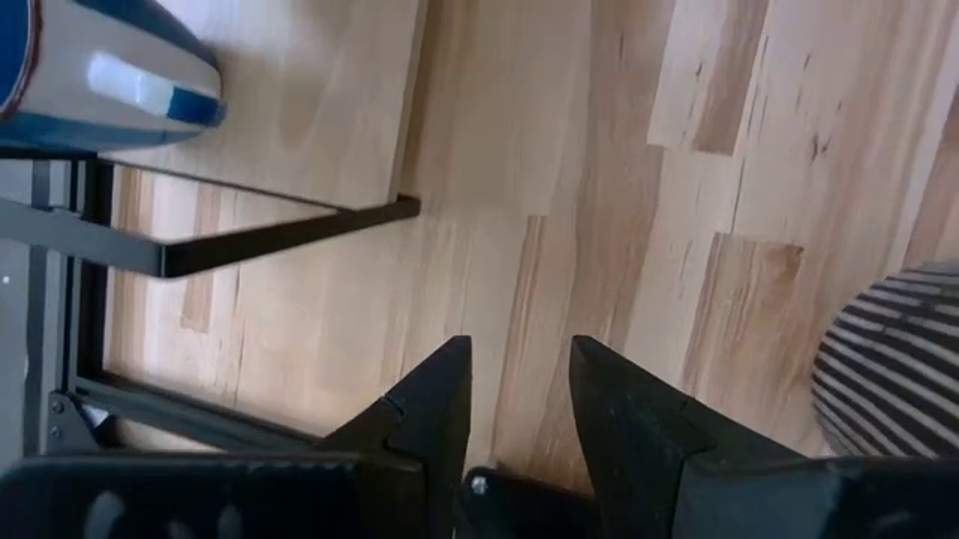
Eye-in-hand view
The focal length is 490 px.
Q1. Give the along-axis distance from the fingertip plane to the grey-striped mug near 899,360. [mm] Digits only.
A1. 69

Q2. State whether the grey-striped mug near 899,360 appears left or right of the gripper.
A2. right

